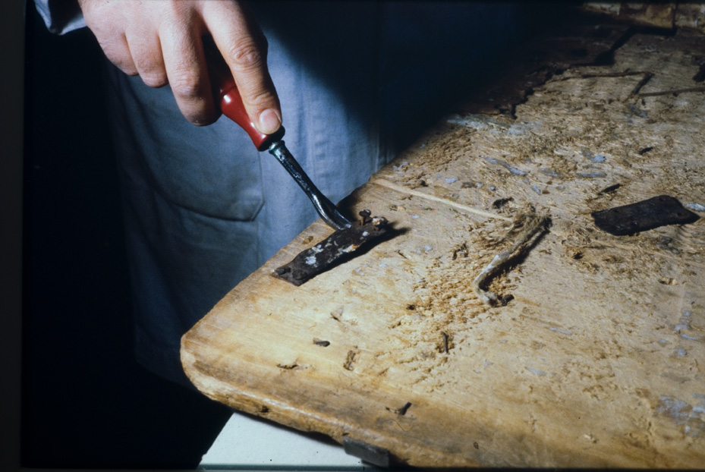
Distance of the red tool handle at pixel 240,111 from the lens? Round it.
42cm
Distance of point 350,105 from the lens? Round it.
55cm
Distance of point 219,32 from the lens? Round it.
40cm
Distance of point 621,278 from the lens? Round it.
39cm
